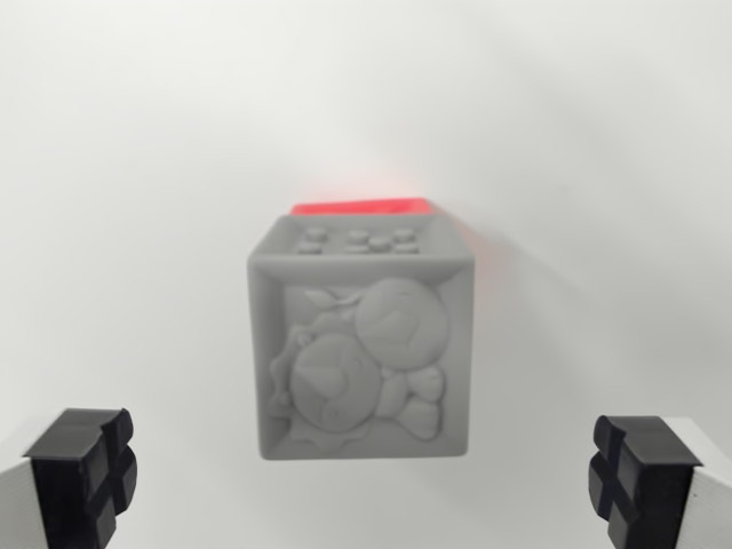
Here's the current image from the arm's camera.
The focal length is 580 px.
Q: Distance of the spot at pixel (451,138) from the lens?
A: About 23.4 cm.
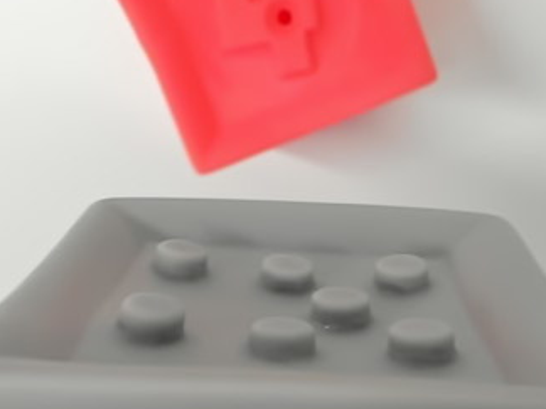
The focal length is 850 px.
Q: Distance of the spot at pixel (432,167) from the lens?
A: About 23.1 cm.
